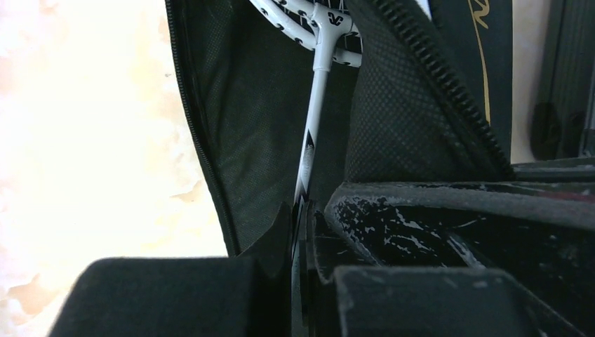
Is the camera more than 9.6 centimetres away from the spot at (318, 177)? Yep.
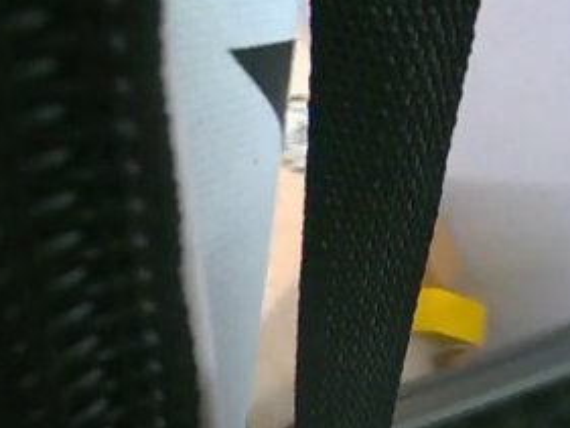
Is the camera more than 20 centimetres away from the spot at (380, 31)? Nope.
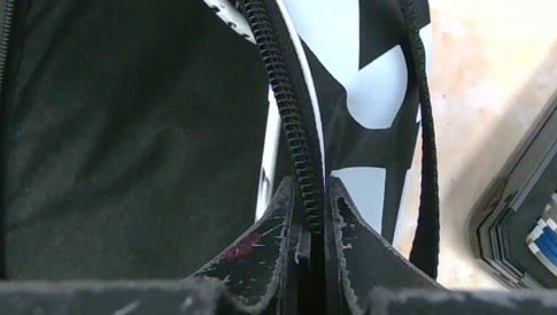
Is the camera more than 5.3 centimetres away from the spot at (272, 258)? Yep.
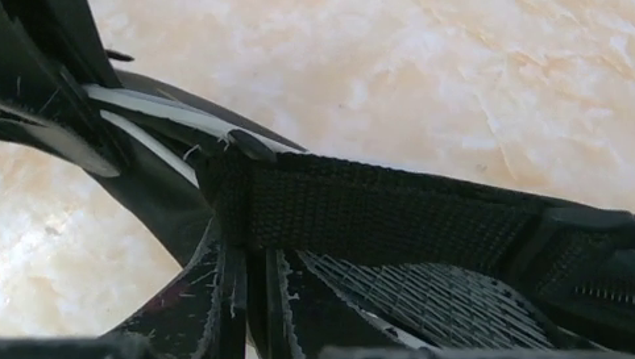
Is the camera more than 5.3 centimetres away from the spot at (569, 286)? Yep.
